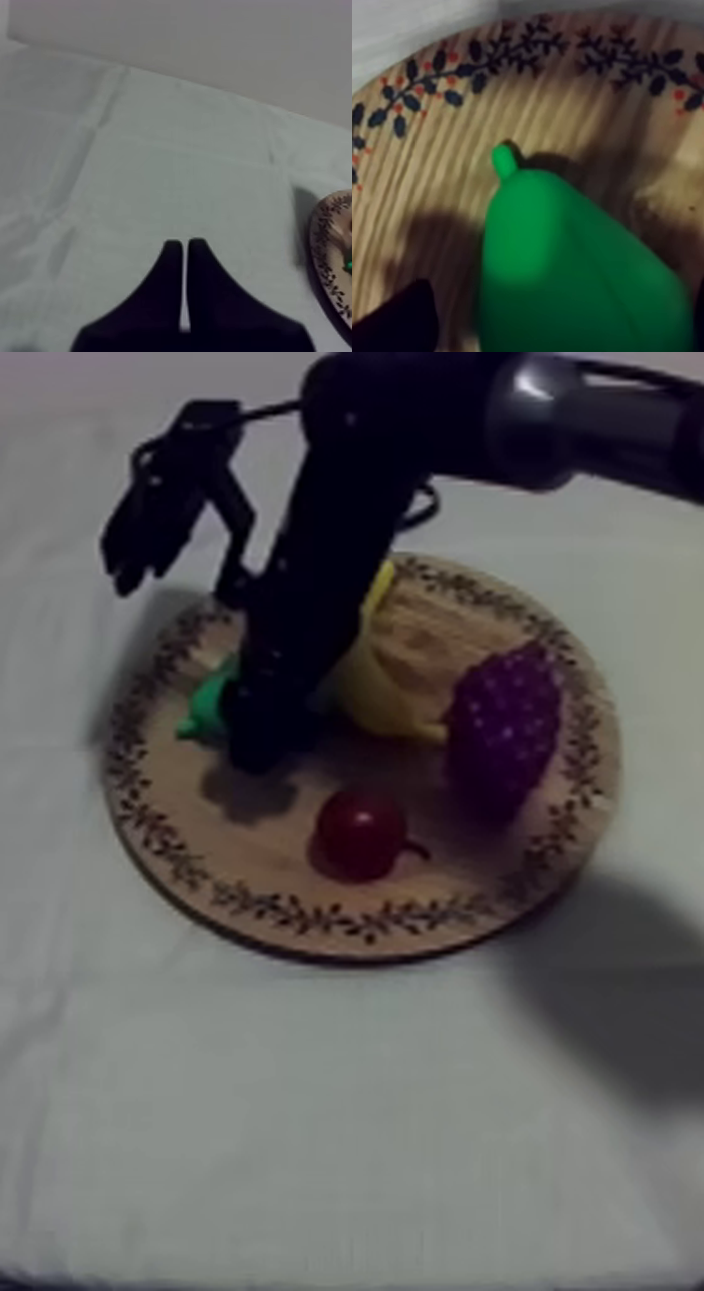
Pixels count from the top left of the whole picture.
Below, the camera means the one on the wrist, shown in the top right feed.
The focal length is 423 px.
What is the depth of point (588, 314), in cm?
9.5
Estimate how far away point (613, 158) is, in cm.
14.1
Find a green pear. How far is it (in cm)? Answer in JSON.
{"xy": [576, 290], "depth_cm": 9.6}
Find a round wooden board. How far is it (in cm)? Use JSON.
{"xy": [370, 154], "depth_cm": 13.9}
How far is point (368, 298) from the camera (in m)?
0.14
